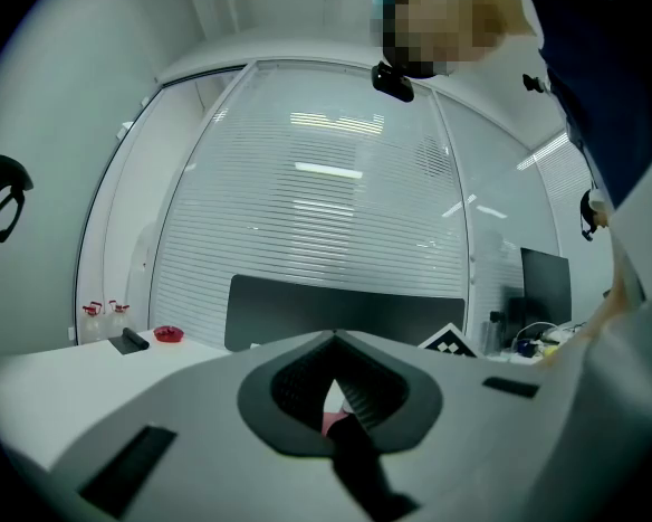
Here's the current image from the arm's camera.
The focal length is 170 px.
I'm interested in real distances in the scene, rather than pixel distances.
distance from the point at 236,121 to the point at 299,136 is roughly 13 in
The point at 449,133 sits 25 in from the camera.
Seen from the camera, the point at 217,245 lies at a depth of 20 in.
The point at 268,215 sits 21 in from the camera.
